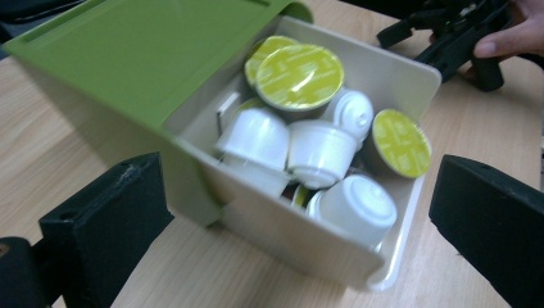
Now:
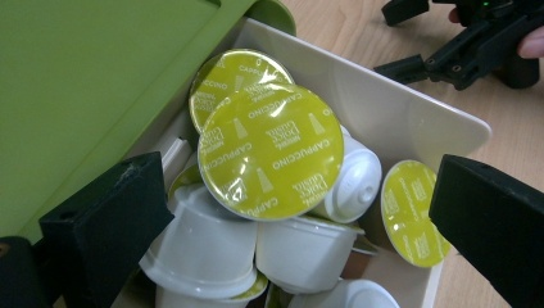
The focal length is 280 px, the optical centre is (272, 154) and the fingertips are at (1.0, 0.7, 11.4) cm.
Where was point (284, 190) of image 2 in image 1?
[308, 94]
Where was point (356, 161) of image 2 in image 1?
[354, 97]
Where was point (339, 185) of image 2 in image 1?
[343, 110]
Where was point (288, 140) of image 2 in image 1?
[310, 70]
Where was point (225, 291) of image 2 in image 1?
[272, 164]
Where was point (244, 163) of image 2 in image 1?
[284, 82]
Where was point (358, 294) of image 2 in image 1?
[357, 180]
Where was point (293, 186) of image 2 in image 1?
[313, 92]
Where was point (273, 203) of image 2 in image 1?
[302, 101]
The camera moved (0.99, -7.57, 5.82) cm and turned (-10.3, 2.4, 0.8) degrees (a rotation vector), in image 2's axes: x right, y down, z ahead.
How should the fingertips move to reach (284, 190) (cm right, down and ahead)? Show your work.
Match in image 1: (308, 94)
Lens distortion: small
Without the rotation = (308, 94) rotated by (10.3, -2.4, -0.8) degrees = (297, 39)
Shift in y = 39 - 190 = -151 px
Pixels from centre = 39 - 154 = -115 px
Depth = (focal length * move down - pixels from centre * move ahead) / shift = (280 * (-7.57) - (-115) * 5.82) / (-151) = (-2119.6 - (-669.3)) / (-151) = -1450.3 / (-151) = 9.6 cm
Right of the camera = (x - centre x) * depth / focal length = (284 - 272) * 9.6 / 280 = 0.4 cm
Down from the camera = (y - centre y) * depth / focal length = (190 - 154) * 9.6 / 280 = 1.2 cm
Offset = (right, down, depth) - fingertips = (0.4, 1.2, 9.6) - (1.0, 0.7, 11.4) = (-0.6, 0.5, -1.8) cm
Between the fingers? yes
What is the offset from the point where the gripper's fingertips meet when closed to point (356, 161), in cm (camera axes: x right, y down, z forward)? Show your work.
Match in image 1: (354, 97)
Lens distortion: small
Without the rotation = (354, 97) rotated by (10.3, -2.4, -0.8) degrees = (344, 42)
Shift in y = 42 - 161 = -119 px
Pixels from centre = 42 - 154 = -112 px
Depth = (focal length * move down - pixels from centre * move ahead) / shift = (280 * (-7.57) - (-112) * 5.82) / (-119) = (-2119.6 - (-651.84)) / (-119) = -1467.76 / (-119) = 12.3 cm
Right of the camera = (x - centre x) * depth / focal length = (356 - 272) * 12.3 / 280 = 3.7 cm
Down from the camera = (y - centre y) * depth / focal length = (161 - 154) * 12.3 / 280 = 0.3 cm
Offset = (right, down, depth) - fingertips = (3.7, 0.3, 12.3) - (1.0, 0.7, 11.4) = (2.7, -0.4, 0.9) cm
Between the fingers? maybe
